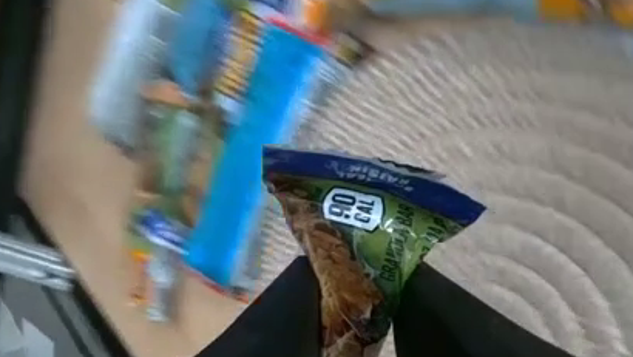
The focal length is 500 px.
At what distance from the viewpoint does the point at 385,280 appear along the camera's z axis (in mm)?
86

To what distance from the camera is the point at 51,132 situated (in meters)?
0.393

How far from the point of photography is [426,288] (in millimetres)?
85

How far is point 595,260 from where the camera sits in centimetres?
13.3

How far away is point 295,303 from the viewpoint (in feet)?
0.256

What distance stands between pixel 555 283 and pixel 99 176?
296mm

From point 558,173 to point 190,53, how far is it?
166 mm

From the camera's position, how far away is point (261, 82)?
0.647ft

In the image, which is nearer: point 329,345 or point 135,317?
point 329,345

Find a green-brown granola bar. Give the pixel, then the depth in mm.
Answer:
[368, 243], 87 mm

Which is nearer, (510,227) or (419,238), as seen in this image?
(419,238)

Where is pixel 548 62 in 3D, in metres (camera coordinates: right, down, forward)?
(0.064, -0.032, 0.138)

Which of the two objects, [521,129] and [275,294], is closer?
[275,294]

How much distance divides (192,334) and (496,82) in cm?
20.5

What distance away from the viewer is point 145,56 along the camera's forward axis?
10.38 inches

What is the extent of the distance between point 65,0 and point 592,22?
36.0cm

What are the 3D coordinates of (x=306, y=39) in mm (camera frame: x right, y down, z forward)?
(-4, -51, 184)

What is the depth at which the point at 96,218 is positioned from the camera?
1.139 feet
